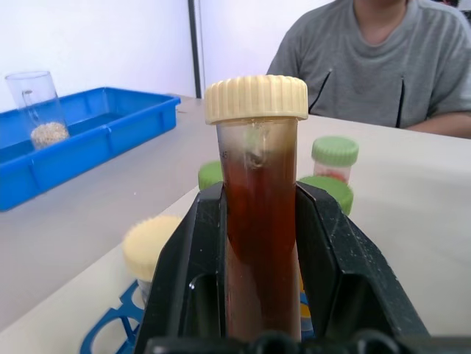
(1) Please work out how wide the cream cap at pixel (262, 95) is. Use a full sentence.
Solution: The real-world width of the cream cap at pixel (262, 95) is close to 1.1 centimetres.
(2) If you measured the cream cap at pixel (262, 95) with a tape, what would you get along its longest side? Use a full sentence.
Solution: The object referred to as the cream cap at pixel (262, 95) is roughly 3.0 centimetres long.
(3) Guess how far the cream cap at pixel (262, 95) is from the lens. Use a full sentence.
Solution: From the lens, the cream cap at pixel (262, 95) is about 7.7 centimetres away.
